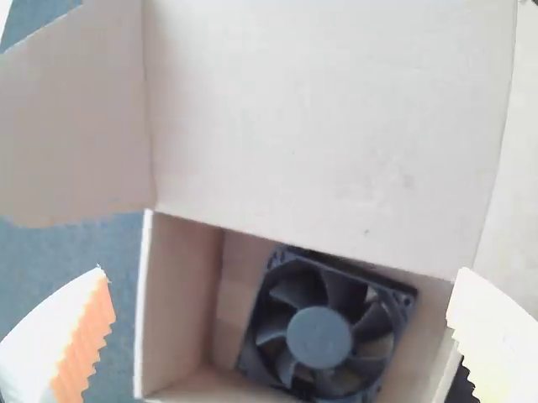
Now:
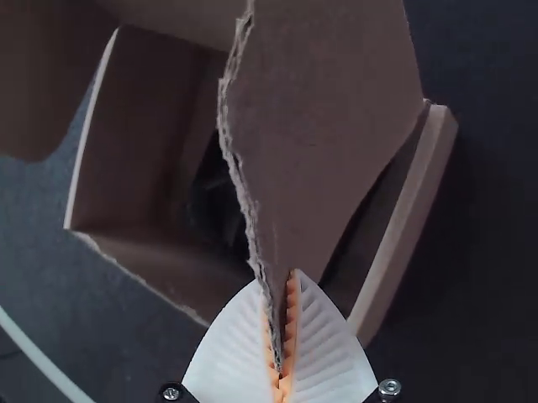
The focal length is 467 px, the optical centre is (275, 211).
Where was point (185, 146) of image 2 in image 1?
[220, 299]
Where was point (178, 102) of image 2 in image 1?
[211, 264]
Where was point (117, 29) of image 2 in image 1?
[152, 217]
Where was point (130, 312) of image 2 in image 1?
out of view
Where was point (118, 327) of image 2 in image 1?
out of view
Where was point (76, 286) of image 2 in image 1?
out of view
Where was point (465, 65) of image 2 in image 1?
hidden
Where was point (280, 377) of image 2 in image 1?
out of view
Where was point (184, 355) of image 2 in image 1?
out of view
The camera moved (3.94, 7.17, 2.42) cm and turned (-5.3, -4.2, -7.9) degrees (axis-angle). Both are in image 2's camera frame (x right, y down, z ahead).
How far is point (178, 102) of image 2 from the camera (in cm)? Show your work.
Same point in image 1: (211, 264)
Lens distortion: too large to triangulate
Depth by eye ≈ 28.5 cm
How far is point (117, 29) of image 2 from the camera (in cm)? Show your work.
Same point in image 1: (152, 217)
Lens distortion: too large to triangulate
Depth by eye ≈ 21.9 cm
